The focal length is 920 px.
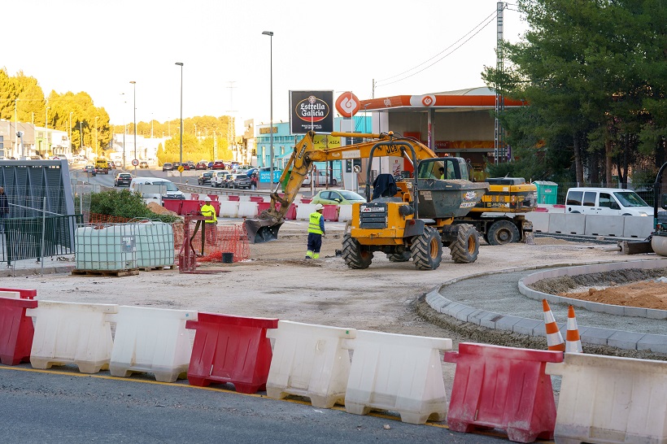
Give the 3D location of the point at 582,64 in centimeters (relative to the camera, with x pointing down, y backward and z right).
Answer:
(-770, -4488, 1220)

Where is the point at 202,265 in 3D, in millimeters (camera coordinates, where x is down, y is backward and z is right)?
(1190, -25078, -3571)

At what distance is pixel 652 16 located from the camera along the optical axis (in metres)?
42.7

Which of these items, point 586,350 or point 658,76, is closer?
point 586,350

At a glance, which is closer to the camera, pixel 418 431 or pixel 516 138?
pixel 418 431

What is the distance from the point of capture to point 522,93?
157 ft

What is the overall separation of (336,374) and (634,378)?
9.33 ft

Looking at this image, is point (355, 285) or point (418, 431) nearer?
point (418, 431)

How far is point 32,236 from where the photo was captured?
23156mm

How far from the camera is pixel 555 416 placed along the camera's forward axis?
25.7 ft

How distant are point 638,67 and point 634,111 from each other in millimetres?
3116

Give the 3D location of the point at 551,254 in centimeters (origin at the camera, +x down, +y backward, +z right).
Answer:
(95, -2636, 626)

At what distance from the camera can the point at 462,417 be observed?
7949 millimetres

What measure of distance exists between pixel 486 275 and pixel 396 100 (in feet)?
155

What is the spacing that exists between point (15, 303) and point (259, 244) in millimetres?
20643

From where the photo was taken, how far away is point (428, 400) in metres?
8.22

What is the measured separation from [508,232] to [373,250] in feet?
27.2

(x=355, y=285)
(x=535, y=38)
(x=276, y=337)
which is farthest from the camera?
(x=535, y=38)

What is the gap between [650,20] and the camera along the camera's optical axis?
42469 millimetres

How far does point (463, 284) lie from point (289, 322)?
908cm

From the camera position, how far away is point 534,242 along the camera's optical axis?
1206 inches

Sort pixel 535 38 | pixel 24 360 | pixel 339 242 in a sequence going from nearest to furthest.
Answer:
pixel 24 360
pixel 339 242
pixel 535 38

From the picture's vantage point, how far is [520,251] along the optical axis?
27344 mm
